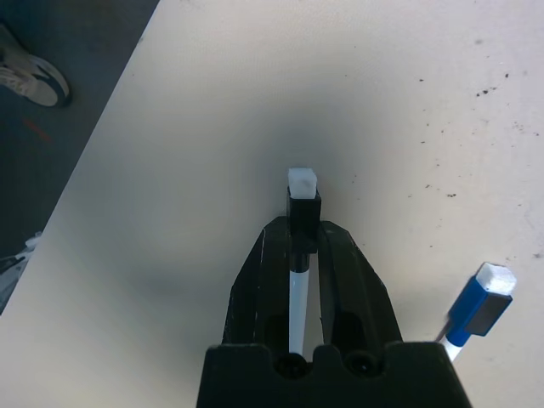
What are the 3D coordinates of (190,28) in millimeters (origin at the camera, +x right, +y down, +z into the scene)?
(-25, -55, 105)

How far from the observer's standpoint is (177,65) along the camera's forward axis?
0.11 meters

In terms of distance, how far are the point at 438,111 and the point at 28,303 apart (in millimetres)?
205

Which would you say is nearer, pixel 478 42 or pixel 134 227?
pixel 478 42

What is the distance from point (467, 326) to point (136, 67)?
0.17 m

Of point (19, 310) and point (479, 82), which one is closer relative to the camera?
point (479, 82)

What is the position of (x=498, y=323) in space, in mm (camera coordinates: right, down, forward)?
(107, 57, 154)

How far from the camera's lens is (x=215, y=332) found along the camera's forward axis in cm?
16.8

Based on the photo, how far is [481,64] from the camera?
0.10m

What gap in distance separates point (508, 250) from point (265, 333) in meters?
0.12

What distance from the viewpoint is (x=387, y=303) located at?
0.276ft

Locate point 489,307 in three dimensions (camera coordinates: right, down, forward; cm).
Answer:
(9.3, 4.4, 13.9)

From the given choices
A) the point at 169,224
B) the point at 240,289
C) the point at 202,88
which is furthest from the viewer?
the point at 169,224

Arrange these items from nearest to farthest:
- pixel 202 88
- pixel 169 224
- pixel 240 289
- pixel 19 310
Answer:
1. pixel 240 289
2. pixel 202 88
3. pixel 169 224
4. pixel 19 310

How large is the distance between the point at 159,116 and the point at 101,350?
138 mm

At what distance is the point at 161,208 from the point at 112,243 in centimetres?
3.1

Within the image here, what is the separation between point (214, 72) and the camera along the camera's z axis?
0.11 metres

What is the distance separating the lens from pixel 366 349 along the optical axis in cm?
7.2

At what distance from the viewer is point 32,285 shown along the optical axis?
16.2cm

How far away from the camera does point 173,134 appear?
12.2 cm

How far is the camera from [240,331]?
0.256 ft

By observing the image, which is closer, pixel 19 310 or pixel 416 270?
pixel 416 270

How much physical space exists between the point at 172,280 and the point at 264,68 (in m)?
0.10
